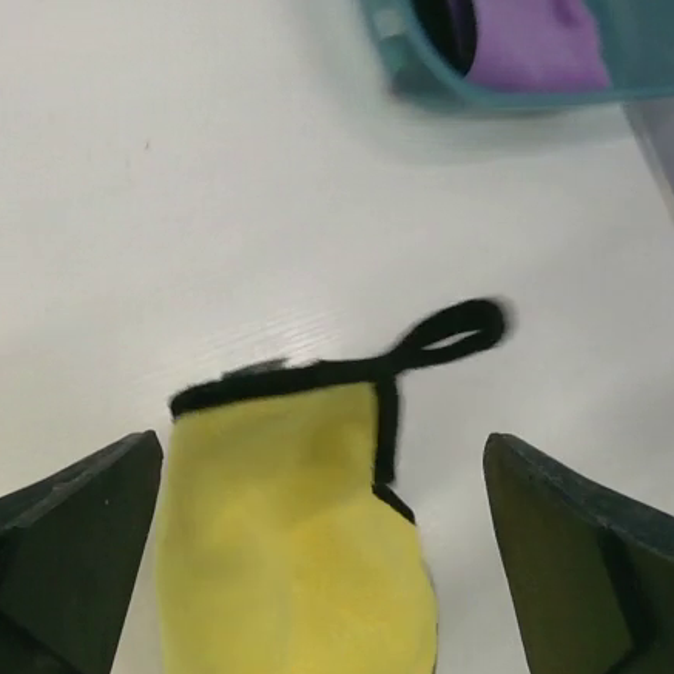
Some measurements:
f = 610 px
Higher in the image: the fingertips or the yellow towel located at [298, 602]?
the fingertips
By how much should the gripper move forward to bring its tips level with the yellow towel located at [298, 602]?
2.8 cm
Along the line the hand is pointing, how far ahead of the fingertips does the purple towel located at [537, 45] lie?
40.5 cm
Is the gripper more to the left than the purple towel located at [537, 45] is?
yes
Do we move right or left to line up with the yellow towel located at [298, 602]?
left
